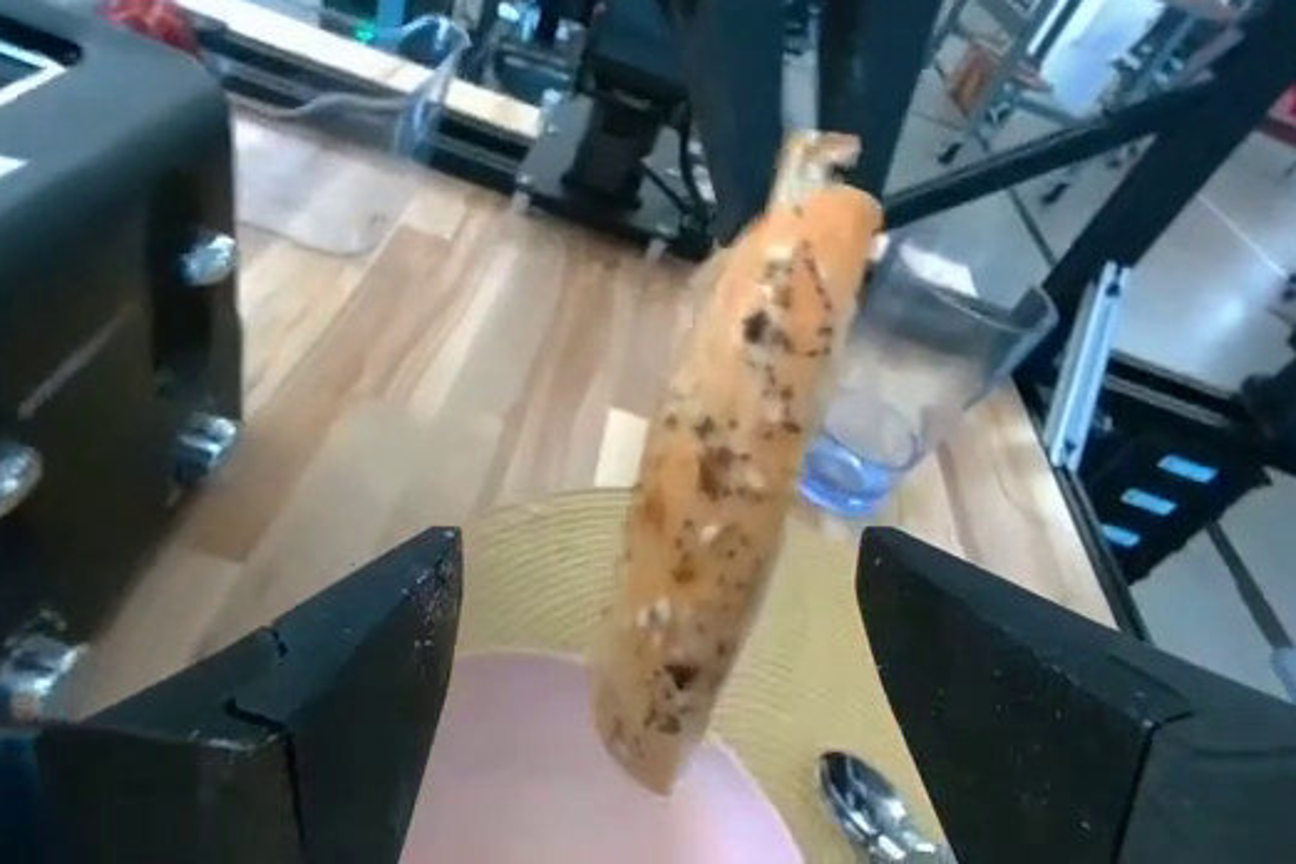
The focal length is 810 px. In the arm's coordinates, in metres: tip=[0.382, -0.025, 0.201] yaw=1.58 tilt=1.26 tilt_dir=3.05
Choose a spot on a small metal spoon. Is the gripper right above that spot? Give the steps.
Small metal spoon: pixel (867, 805)
Where the gripper would land: (673, 564)
Gap right in the picture ≈ 0.160 m
Gap up in the picture ≈ 0.081 m, after correcting for the viewing angle (in raw pixels, the point is below the landing spot)
Picture right, in the arm's axes = (cos(yaw), sin(yaw)) = (cos(1.58), sin(1.58)) = (-0.009, 1.000)
Picture up, in the arm's axes = (-sin(yaw), cos(yaw)) = (-1.000, -0.009)
Move = gap right × picture right + gap up × picture up = 0.160 × (-0.009, 1.000) + 0.081 × (-1.000, -0.009) = (-0.082, 0.159) m
Target = tip + move = (0.382, -0.025) + (-0.082, 0.159) = (0.300, 0.134) m
Length of the move = √((-0.082)² + 0.159²) = 0.179 m
Lined up (within 0.02 m)? 0.179 ≥ 0.02, so no
